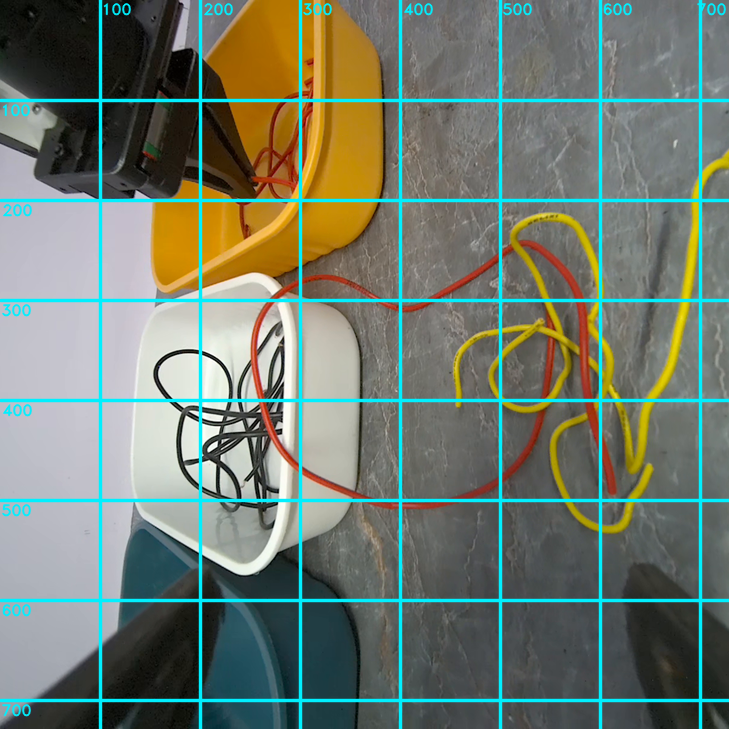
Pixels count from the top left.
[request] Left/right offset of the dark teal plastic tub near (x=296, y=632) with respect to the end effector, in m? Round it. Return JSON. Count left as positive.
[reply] {"left_m": 0.06}
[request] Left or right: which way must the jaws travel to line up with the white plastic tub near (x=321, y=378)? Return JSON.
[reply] {"estimate": "left"}
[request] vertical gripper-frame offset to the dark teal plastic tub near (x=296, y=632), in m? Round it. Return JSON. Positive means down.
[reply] {"down_m": 0.14}
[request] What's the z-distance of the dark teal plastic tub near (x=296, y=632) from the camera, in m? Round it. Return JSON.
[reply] {"estimate_m": 0.23}
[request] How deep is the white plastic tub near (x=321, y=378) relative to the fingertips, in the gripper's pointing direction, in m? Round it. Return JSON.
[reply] {"estimate_m": 0.15}
